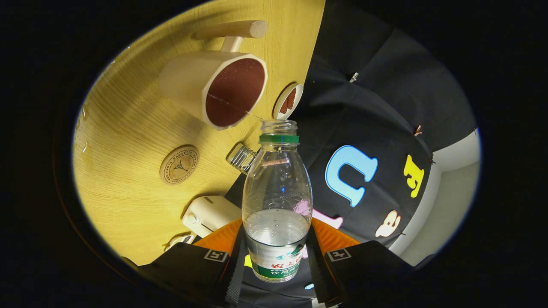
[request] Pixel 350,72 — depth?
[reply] 0.676 m
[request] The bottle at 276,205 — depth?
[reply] 0.096 m
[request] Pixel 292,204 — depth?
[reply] 0.097 m
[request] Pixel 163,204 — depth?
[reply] 0.224 m
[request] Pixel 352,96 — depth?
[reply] 0.758 m
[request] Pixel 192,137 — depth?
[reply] 0.235 m
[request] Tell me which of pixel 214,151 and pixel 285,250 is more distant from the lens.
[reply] pixel 214,151
